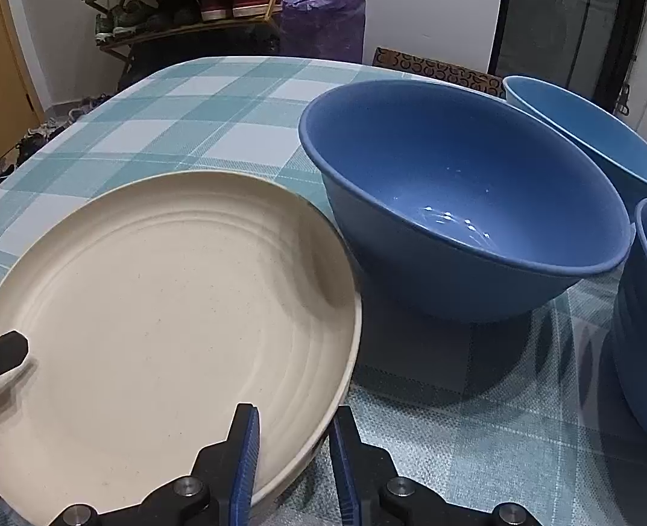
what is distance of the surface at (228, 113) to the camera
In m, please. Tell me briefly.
In camera coordinates, the surface at (228, 113) has a depth of 0.370 meters.
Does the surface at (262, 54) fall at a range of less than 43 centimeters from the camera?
No.
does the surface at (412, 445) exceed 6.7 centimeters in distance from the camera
Yes.
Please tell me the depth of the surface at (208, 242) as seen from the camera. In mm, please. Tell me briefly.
The camera sees the surface at (208, 242) at a depth of 197 millimeters.
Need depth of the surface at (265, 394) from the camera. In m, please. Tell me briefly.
The camera is separated from the surface at (265, 394) by 0.141 meters.
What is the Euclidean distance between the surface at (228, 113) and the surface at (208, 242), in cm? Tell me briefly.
The distance from the surface at (228, 113) to the surface at (208, 242) is 23.3 centimeters.
